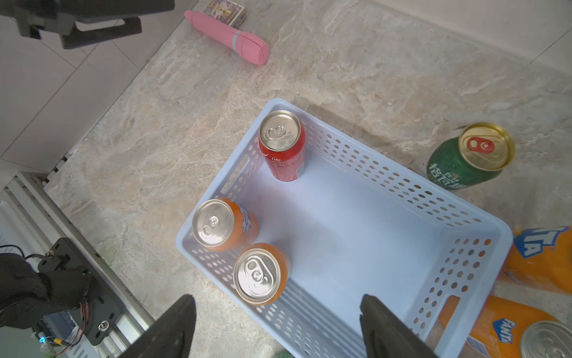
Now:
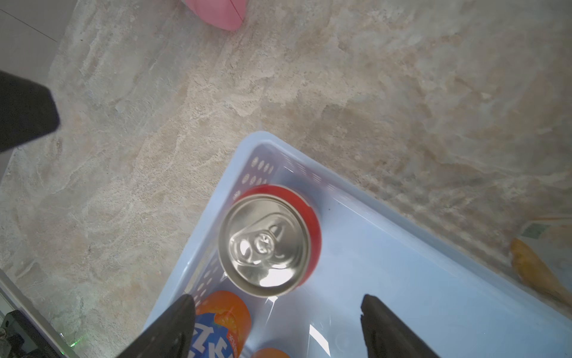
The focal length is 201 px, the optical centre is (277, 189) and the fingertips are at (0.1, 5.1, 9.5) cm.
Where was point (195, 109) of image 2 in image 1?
[232, 104]
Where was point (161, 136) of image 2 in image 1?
[207, 118]
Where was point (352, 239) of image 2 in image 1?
[324, 176]
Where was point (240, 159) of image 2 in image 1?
[264, 112]
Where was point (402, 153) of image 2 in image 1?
[350, 129]
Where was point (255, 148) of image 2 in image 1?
[273, 106]
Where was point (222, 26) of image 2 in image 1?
[254, 62]
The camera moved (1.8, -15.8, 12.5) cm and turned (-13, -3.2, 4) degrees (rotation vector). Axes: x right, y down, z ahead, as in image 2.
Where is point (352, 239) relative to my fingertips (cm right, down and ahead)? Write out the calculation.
Match in image 1: (324, 176)
Lens distortion: small
Corrected for the turn = (324, 176) rotated by (13, 3.2, -4) degrees = (336, 124)
Parallax in y = 124 - 239 = -115 px
Pixels from centre = 124 - 189 = -65 px
Depth = (focal length * move down - pixels from centre * move ahead) / parallax = (201 * (-15.8) - (-65) * 12.5) / (-115) = (-3175.8 - (-812.5)) / (-115) = -2363.3 / (-115) = 20.6 cm
Right of the camera ~ 7.8 cm
Down from the camera ~ 4.8 cm
From the fingertips = (right, down, depth) - fingertips = (7.8, 4.8, 20.6) - (0.1, 5.1, 9.5) = (7.7, -0.3, 11.1) cm
If I closed now, would that point be between the fingertips? no
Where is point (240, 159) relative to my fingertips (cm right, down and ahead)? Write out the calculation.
Match in image 1: (264, 112)
Lens distortion: small, but non-square pixels can throw off triangulation
Estimated depth ~ 15.1 cm
Right of the camera ~ -2.8 cm
Down from the camera ~ -2.1 cm
From the fingertips = (right, down, depth) - fingertips = (-2.8, -2.1, 15.1) - (0.1, 5.1, 9.5) = (-2.9, -7.2, 5.6) cm
If I closed now, would that point be between the fingertips? no
